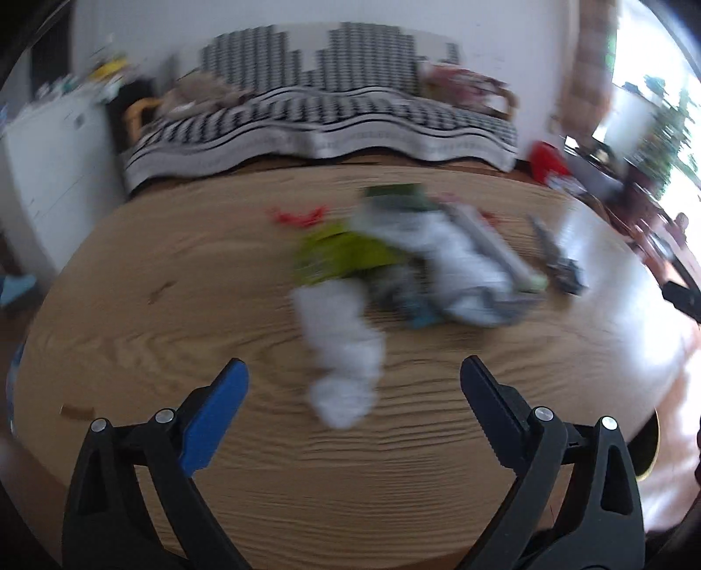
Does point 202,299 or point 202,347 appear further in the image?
point 202,299

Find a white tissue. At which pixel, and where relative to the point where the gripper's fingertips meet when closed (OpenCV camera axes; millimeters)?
(344, 351), offset (-5, 14, 62)

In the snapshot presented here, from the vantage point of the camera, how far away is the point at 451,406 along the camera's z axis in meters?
0.185

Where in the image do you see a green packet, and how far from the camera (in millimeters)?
(342, 259), 246 millimeters

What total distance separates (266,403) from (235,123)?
953 mm

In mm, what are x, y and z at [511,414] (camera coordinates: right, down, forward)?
(50, 40, 66)

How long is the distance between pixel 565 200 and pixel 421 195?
22.12 inches

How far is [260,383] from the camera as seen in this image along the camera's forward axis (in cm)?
19.5

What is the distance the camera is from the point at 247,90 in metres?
1.036

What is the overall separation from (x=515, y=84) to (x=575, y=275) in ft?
6.858

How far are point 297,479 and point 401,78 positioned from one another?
5.338ft

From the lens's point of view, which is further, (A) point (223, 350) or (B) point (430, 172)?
(B) point (430, 172)

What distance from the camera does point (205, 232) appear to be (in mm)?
329

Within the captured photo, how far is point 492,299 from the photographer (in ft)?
0.692

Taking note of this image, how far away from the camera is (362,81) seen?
1119mm

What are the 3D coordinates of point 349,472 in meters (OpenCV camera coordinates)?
(-0.002, 0.128, 0.151)

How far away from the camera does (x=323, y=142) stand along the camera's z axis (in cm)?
84.6

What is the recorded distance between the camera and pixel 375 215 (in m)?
0.228

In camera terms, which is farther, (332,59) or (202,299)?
(332,59)
